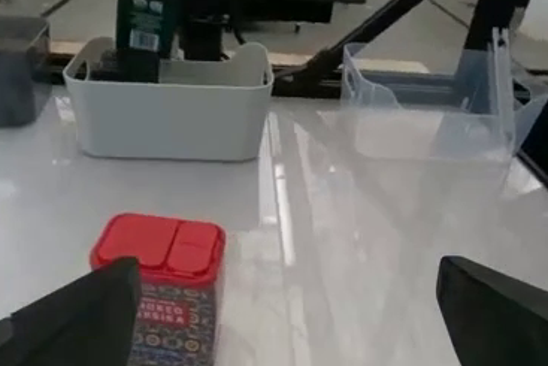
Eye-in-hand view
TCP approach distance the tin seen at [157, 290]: 11 centimeters
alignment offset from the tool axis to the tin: left by 6 centimeters and down by 7 centimeters
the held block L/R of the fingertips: left
